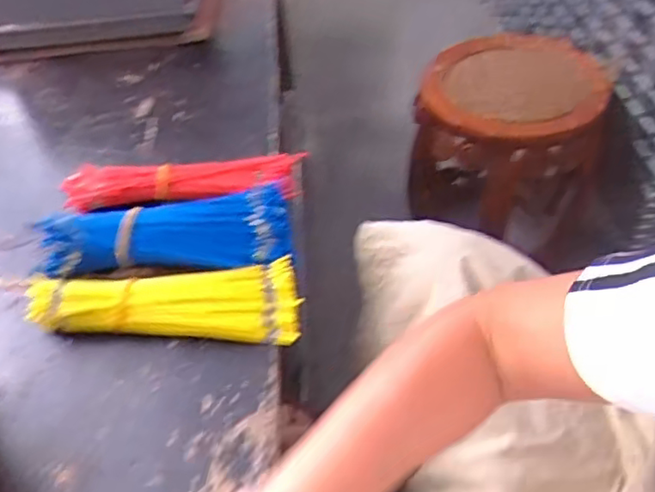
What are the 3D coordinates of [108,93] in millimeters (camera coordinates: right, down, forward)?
(-294, -205, 829)

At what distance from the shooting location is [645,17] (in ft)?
3.12

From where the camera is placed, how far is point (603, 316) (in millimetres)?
344

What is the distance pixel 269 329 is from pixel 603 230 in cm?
78.5

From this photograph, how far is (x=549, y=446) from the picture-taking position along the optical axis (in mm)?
495

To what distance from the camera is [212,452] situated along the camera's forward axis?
0.47m

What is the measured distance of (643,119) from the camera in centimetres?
99.2

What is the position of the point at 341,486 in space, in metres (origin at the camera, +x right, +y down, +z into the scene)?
(0.008, 0.138, 0.353)

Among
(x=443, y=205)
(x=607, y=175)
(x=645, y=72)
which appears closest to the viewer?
(x=645, y=72)

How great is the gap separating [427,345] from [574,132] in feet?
2.41

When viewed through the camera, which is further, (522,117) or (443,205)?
(443,205)

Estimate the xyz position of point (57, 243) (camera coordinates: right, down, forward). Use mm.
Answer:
(-258, -2, 587)

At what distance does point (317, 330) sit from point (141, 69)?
52.6 centimetres

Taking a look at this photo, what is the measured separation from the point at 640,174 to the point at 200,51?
76.1 cm

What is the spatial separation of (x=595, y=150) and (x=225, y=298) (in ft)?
2.47

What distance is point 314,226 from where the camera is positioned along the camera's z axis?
59.02 inches

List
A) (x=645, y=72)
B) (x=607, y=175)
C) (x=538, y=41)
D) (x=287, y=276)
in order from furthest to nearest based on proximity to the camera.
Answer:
(x=538, y=41) > (x=607, y=175) > (x=645, y=72) > (x=287, y=276)

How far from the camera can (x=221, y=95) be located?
81.0 cm

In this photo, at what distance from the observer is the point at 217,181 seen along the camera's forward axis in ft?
2.14

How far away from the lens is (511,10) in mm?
1460

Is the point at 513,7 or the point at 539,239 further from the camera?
the point at 513,7

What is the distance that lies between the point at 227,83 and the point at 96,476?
1.764ft

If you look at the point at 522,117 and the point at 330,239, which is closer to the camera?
the point at 522,117
